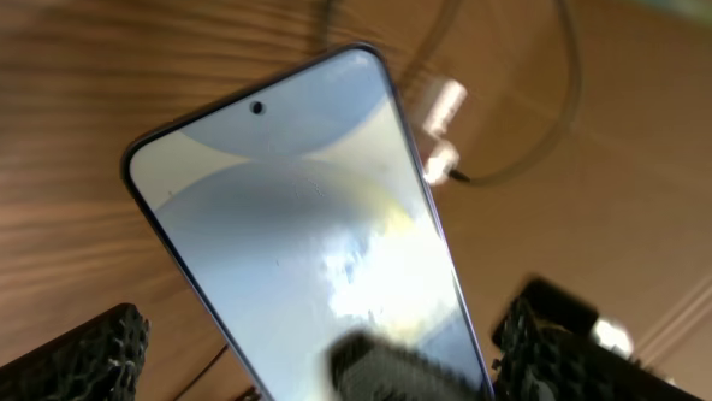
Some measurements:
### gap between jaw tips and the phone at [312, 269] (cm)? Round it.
Approximately 3 cm.

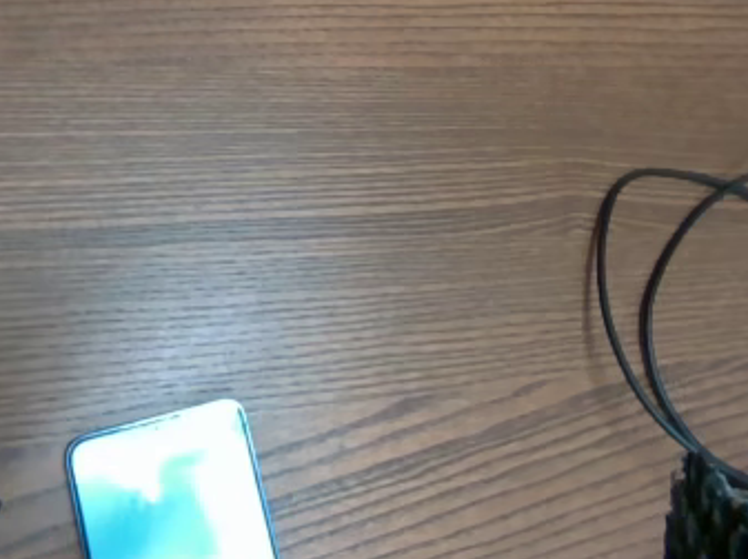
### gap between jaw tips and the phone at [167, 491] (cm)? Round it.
Approximately 23 cm.

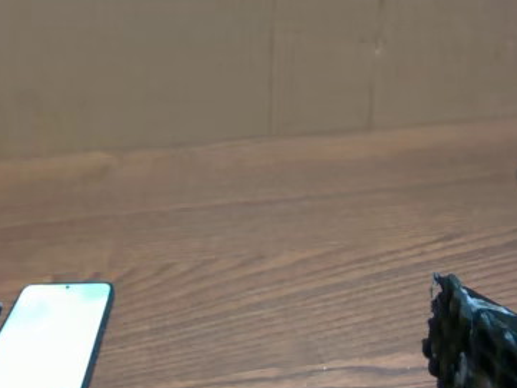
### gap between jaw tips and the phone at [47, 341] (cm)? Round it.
Approximately 28 cm.

